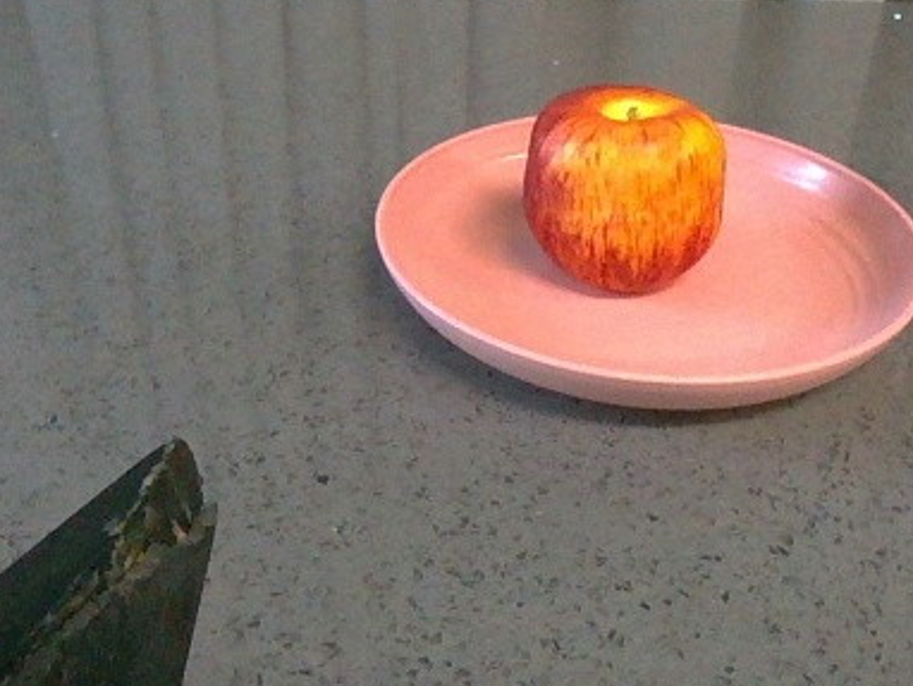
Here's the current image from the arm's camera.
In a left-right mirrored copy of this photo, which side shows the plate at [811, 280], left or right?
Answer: left
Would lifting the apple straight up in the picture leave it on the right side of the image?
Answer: yes
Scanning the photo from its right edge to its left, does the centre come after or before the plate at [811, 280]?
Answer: after
